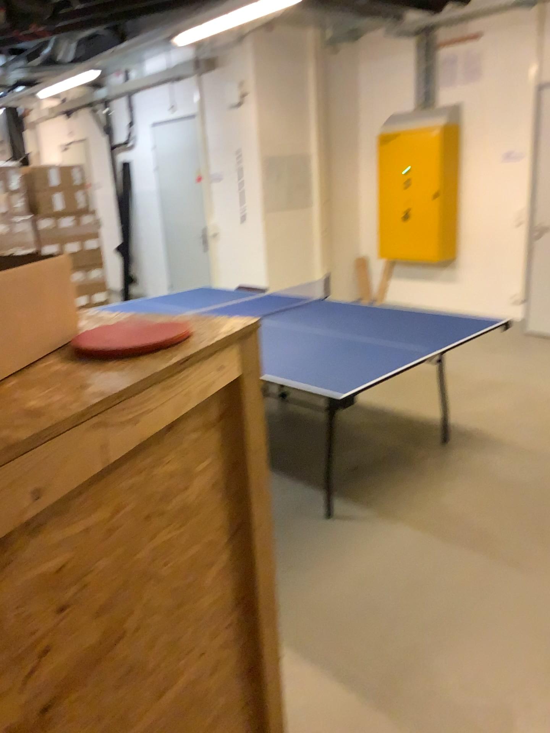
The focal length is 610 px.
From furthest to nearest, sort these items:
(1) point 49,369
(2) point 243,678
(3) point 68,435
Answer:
(2) point 243,678
(1) point 49,369
(3) point 68,435

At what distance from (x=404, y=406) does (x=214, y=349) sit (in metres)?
3.54

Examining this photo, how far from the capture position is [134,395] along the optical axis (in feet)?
2.21

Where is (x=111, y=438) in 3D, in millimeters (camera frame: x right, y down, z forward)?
(-170, 84, 640)

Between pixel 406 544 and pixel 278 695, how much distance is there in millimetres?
1699

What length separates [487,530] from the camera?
275 centimetres

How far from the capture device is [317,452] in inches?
143

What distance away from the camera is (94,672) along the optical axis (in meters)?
0.68

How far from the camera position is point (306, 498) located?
312cm

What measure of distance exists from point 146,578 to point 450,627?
1.79 meters

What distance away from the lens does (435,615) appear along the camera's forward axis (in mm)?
2258

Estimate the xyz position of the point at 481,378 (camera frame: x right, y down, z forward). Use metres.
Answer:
(1.55, 0.15, 4.56)

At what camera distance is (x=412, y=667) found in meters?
2.03

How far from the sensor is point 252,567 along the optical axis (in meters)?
1.00

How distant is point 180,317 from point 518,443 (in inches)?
122

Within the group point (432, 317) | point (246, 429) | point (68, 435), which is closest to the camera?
point (68, 435)

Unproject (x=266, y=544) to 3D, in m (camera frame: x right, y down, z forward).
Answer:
(-0.01, 0.31, 1.03)

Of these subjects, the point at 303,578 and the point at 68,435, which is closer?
the point at 68,435

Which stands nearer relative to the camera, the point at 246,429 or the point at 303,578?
the point at 246,429

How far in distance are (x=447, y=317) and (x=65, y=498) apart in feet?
10.4

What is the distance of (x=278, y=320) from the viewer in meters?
3.48

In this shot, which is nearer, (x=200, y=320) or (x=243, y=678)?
(x=200, y=320)

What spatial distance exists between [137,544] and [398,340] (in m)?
2.55
